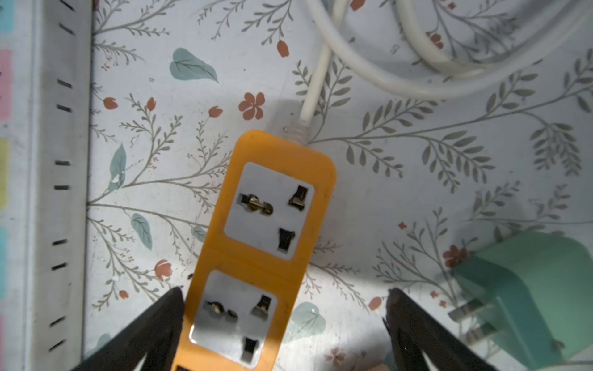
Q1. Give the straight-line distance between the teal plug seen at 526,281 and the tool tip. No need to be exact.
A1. 104 millimeters

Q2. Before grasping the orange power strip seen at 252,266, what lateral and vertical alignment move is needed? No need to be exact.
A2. 17 millimeters left; 13 millimeters up

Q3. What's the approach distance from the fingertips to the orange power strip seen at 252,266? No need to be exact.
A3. 7 millimeters

